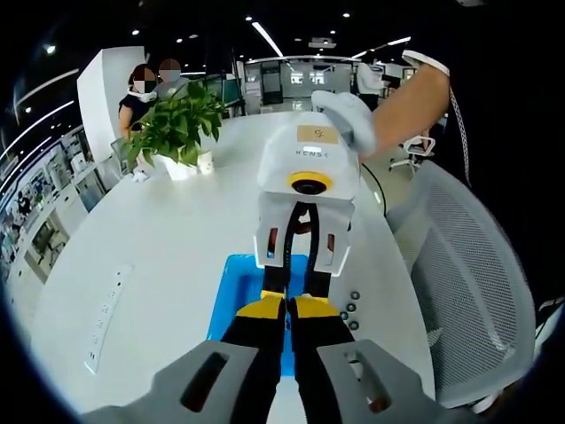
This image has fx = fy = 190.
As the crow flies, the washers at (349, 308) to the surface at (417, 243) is 205 millimetres.
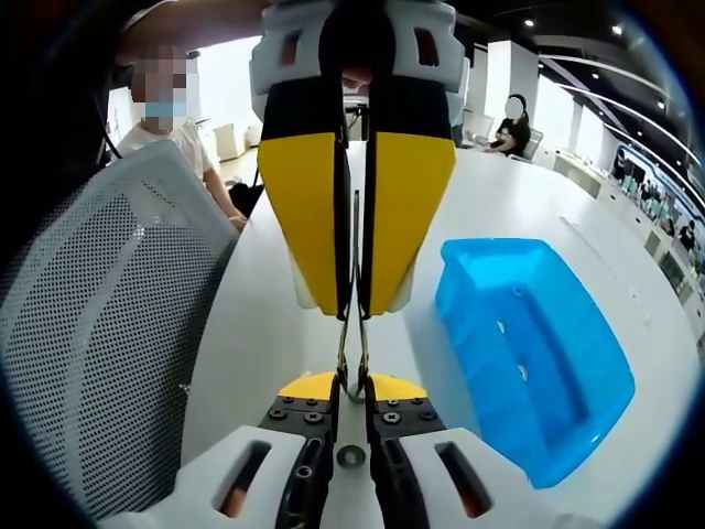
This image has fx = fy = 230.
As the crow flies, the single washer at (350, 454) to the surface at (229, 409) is 80 millimetres.
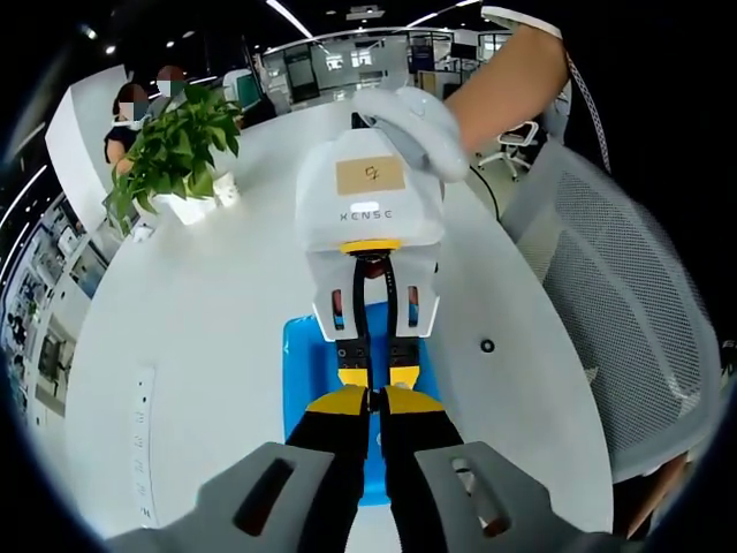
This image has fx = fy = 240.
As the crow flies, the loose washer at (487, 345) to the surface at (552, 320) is 96 millimetres.
